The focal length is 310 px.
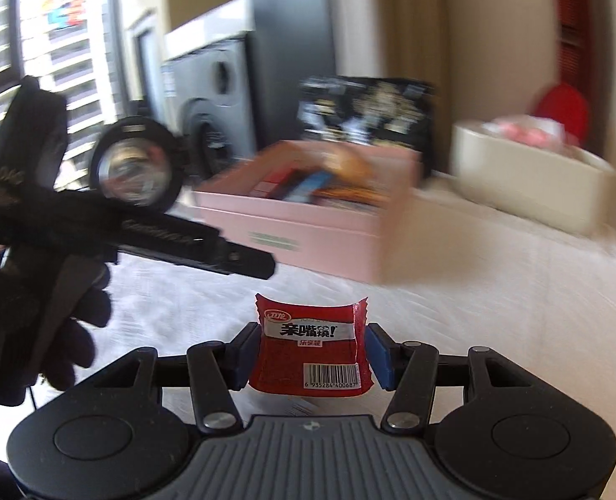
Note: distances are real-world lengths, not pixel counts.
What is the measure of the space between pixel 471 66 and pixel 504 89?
4.04 inches

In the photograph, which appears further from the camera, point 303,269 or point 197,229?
point 303,269

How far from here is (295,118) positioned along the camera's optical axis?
0.74m

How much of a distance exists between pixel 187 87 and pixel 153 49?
57.7 cm

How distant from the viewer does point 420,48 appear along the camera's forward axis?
538 mm

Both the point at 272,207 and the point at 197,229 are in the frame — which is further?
the point at 272,207

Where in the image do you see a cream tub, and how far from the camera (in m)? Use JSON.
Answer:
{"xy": [530, 182], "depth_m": 0.312}

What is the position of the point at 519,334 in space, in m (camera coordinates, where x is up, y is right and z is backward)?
(-0.066, 0.168, -0.199)

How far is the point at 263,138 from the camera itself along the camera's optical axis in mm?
891

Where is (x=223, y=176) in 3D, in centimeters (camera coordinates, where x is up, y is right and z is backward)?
(8.5, -9.7, -34.5)

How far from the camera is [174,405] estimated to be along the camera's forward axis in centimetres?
17.2

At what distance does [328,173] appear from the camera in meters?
0.39

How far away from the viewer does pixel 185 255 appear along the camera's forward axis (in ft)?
0.48

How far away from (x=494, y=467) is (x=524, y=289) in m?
0.26

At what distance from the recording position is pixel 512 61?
544mm

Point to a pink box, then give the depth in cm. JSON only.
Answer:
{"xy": [308, 240], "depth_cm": 27.3}

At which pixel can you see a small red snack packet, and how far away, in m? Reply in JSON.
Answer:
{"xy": [310, 349], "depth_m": 0.130}

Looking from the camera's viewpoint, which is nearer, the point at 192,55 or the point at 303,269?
the point at 303,269

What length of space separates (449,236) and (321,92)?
325 mm

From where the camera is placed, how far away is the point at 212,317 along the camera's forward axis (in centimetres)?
25.0
